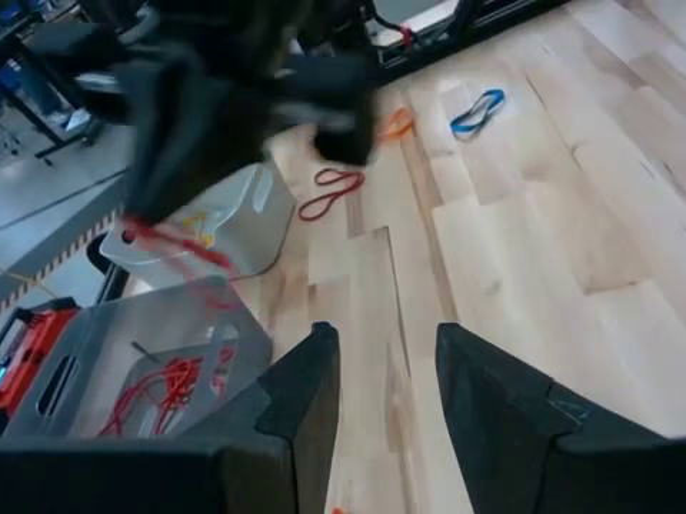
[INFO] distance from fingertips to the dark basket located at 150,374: 41.5 cm
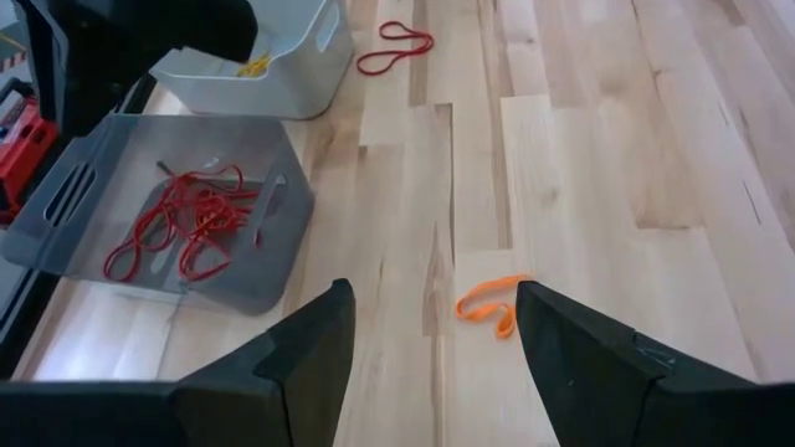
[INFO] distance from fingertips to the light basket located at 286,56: 29.9 cm
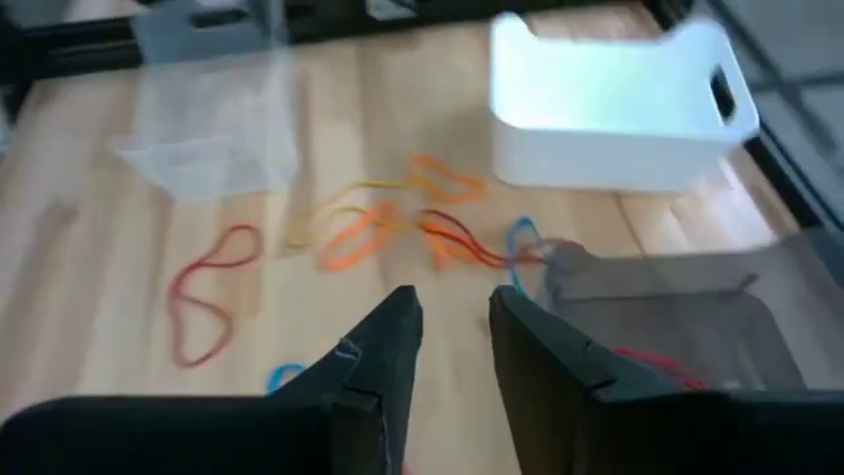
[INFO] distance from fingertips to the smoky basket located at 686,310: 28.6 cm
